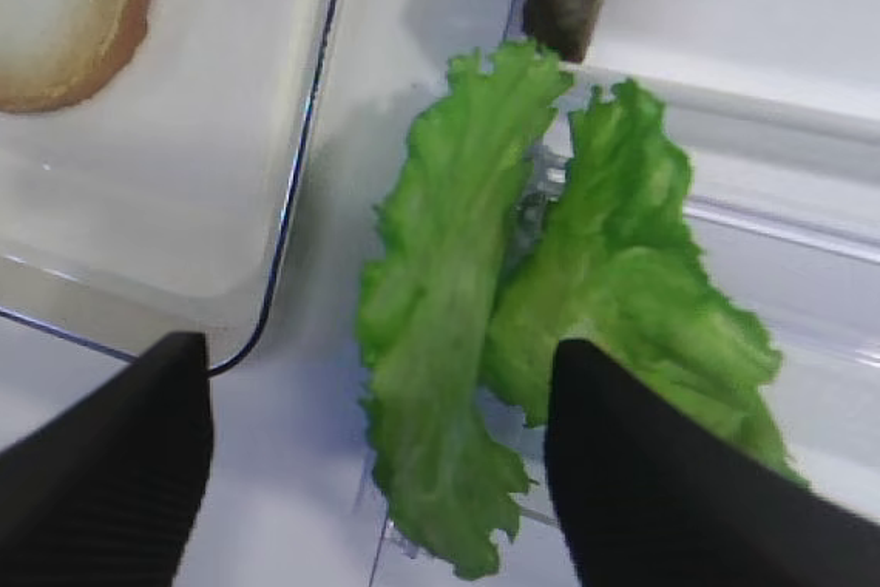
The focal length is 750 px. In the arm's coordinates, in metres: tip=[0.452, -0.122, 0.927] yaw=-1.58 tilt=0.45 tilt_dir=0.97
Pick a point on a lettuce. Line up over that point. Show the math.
Lettuce: pixel (541, 291)
Spot straight below the gripper: (401, 363)
Offset right in the picture ~ 0.013 m
Offset up in the picture ~ 0.001 m
Picture right, in the arm's axes = (cos(yaw), sin(yaw)) = (cos(-1.58), sin(-1.58)) = (-0.009, -1.000)
Picture up, in the arm's axes = (-sin(yaw), cos(yaw)) = (1.000, -0.009)
Move = offset right * picture right + offset up * picture up = 0.013 * (-0.009, -1.000) + 0.001 * (1.000, -0.009) = (0.001, -0.013) m
Goal = tip + move = (0.452, -0.122) + (0.001, -0.013) = (0.453, -0.135) m
Length of the move = sqrt(0.001**2 + (-0.013)**2) = 0.013 m
Lined up before moving (within 0.02 m)? 0.013 < 0.02, so yes
